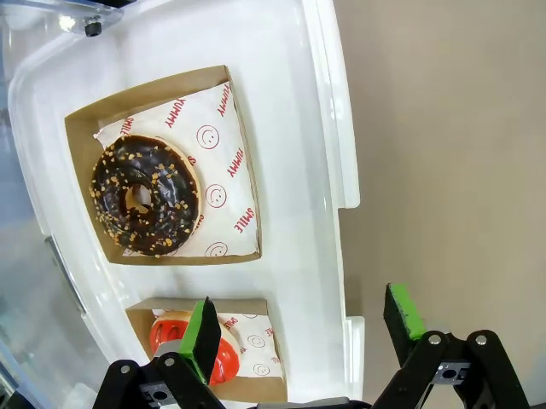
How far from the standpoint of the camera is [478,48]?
0.550ft

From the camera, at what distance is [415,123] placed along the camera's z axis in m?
0.197

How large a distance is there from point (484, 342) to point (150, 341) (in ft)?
0.941

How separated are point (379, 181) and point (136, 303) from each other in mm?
259

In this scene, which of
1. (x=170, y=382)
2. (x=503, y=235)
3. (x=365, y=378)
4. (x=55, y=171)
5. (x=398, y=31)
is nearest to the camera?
(x=170, y=382)

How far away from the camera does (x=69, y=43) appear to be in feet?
0.622

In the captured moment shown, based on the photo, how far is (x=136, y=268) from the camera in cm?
27.2

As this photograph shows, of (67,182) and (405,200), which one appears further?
(67,182)

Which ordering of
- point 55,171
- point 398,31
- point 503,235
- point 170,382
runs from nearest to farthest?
point 170,382, point 398,31, point 503,235, point 55,171

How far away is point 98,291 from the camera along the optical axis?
295mm

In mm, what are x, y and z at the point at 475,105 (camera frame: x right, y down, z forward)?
(149, -76, 184)

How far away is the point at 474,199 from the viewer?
0.209 m

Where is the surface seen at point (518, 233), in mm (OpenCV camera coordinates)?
(216, 21, 211)

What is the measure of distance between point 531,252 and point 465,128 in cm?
14.4

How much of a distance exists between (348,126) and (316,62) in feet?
0.145

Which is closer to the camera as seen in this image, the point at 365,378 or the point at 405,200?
the point at 405,200

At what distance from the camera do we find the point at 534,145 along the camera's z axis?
18.3 cm

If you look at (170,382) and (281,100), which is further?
(281,100)

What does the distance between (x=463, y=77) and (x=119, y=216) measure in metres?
0.275

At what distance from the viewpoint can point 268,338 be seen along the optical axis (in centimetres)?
27.4

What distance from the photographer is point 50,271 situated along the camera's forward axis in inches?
10.68

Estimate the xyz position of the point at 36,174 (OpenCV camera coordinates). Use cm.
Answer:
(-23.8, -3.5, 24.7)

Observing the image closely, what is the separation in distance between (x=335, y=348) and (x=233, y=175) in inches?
7.41
